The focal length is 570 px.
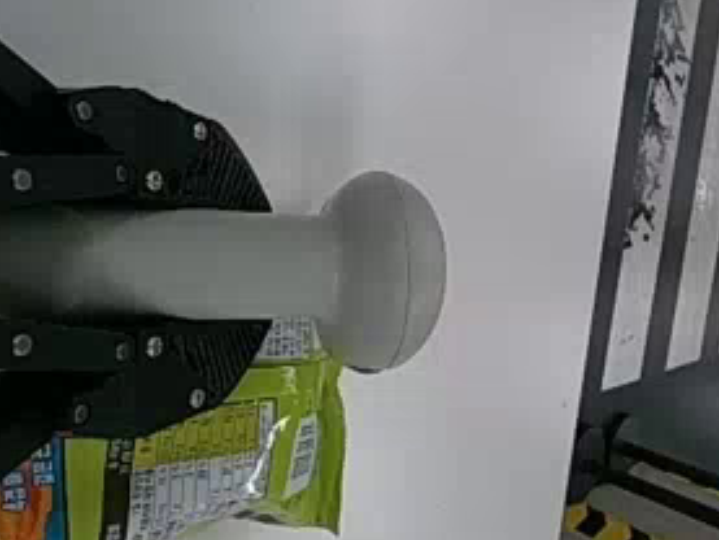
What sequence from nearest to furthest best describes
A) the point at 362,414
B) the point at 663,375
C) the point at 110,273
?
the point at 110,273 → the point at 362,414 → the point at 663,375

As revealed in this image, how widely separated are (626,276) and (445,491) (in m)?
2.129

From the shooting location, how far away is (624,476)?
81.36 inches

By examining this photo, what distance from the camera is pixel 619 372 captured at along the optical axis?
7.799 feet

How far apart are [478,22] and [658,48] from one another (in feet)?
7.263

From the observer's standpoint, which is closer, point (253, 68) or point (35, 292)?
point (35, 292)

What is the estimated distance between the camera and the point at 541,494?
1.791ft

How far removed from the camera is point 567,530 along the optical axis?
7.351 feet

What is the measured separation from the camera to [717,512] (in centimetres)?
180.4

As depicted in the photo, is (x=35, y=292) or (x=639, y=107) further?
(x=639, y=107)

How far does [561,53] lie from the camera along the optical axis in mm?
453

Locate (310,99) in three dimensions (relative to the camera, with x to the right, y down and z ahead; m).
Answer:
(-0.026, -0.093, 0.313)

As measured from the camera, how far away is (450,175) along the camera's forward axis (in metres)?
0.390

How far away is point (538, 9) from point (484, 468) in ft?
1.249

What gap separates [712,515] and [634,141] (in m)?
1.423

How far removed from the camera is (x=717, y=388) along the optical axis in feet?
11.342

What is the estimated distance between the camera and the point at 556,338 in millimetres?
517

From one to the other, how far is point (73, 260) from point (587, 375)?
2.283 meters

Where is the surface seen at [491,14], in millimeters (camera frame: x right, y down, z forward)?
(95, -184, 392)

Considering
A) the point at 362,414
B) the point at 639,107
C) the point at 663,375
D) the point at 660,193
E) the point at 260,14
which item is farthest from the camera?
the point at 663,375

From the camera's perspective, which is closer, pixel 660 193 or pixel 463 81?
pixel 463 81

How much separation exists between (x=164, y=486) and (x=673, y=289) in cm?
294.6

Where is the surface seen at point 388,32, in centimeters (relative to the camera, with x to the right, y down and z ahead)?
(1.8, -14.3, 33.8)
